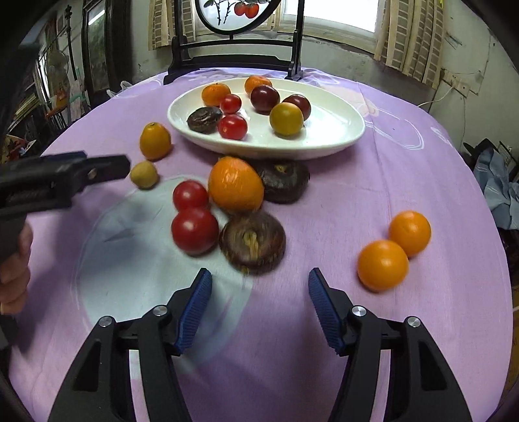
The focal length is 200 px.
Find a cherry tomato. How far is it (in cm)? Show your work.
Position in the image: (195, 229)
Edge pixels: (190, 208), (200, 254)
Apparent span = sqrt((200 - 190)^2 + (254 - 208)^2) = 47 px
Actual span ≈ 3.0 cm
Distance = focal length * actual span / apparent span = 200 * 3.0 / 47 = 12.8 cm
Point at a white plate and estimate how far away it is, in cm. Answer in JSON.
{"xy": [334, 125], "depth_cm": 24.1}
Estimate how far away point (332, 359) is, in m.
0.093
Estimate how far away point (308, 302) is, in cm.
11.6
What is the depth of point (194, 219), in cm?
12.0
